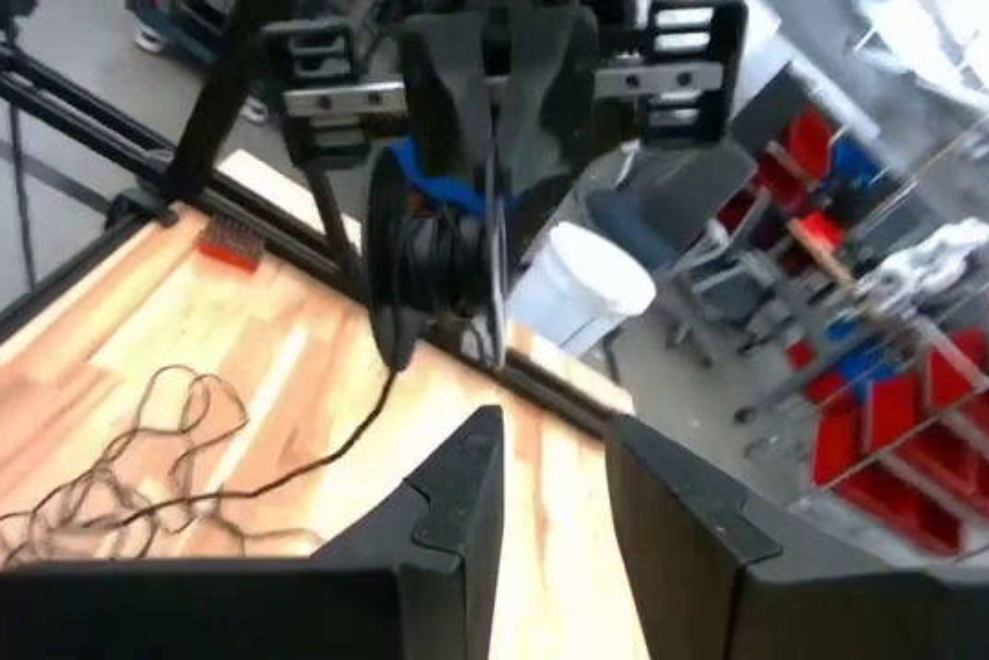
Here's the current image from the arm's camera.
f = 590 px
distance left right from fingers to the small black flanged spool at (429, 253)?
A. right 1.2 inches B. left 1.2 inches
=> B.
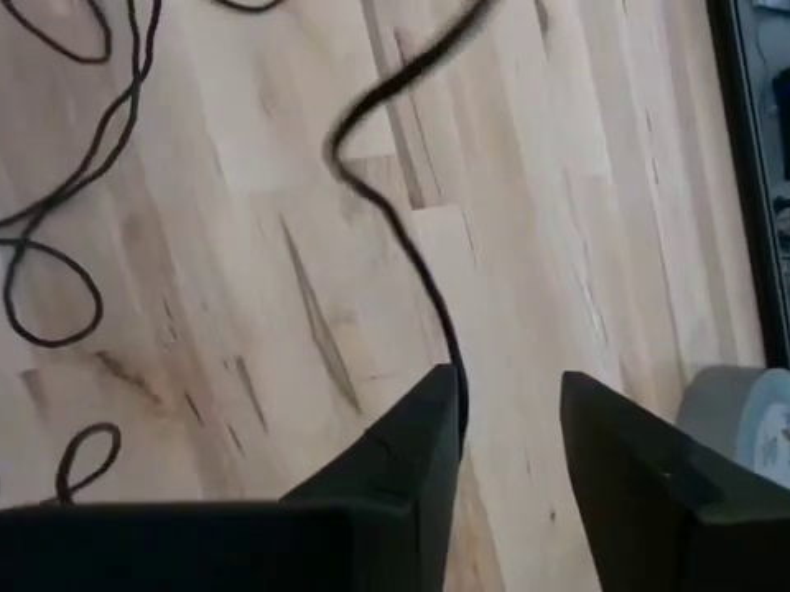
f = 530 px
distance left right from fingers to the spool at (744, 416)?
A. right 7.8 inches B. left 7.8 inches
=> A.
